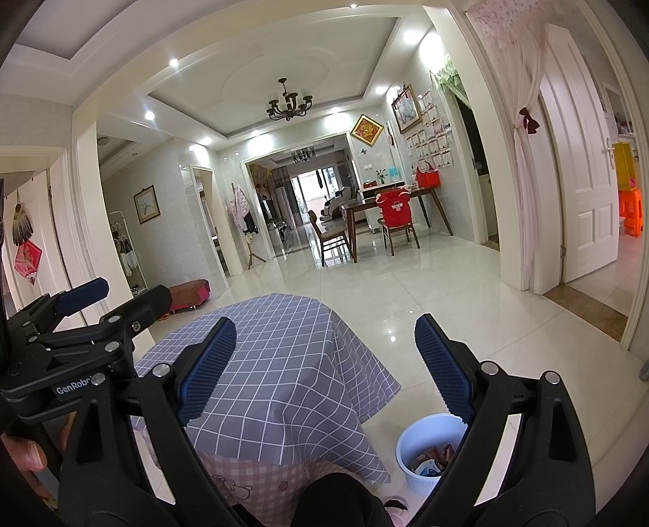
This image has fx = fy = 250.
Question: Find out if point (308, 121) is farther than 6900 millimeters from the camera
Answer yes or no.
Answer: No.

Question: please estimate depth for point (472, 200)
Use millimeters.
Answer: 2440 millimeters.

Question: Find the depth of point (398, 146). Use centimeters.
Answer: 416.2 centimeters.

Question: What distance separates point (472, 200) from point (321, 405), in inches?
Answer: 109.7 inches.

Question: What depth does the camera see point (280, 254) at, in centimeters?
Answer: 504.6 centimeters.

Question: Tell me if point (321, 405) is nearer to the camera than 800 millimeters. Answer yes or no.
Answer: Yes.

